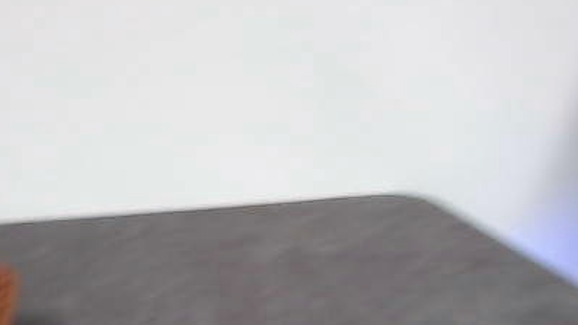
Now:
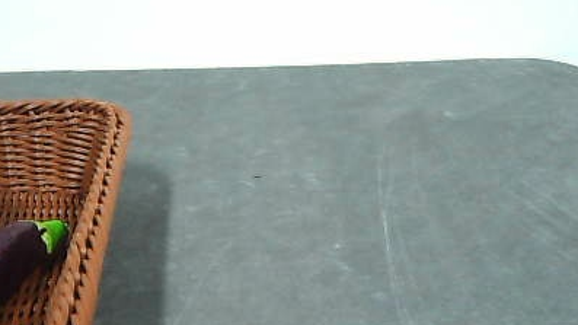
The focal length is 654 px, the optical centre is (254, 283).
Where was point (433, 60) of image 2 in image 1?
[307, 199]
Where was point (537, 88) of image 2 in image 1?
[400, 221]
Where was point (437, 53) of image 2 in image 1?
[311, 193]
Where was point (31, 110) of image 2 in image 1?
out of view
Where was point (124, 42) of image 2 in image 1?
[14, 196]
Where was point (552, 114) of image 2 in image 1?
[414, 245]
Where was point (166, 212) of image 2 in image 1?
out of view
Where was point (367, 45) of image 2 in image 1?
[247, 189]
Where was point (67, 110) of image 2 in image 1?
out of view
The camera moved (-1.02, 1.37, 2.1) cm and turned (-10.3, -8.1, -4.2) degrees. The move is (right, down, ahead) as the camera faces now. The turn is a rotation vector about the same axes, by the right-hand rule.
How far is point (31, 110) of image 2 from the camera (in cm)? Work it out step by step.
Match in image 1: out of view, so can't triangulate
Depth by eye ≈ 42.3 cm
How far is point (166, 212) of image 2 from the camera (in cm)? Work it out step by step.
Match in image 1: out of view, so can't triangulate
Depth by eye ≈ 44.2 cm
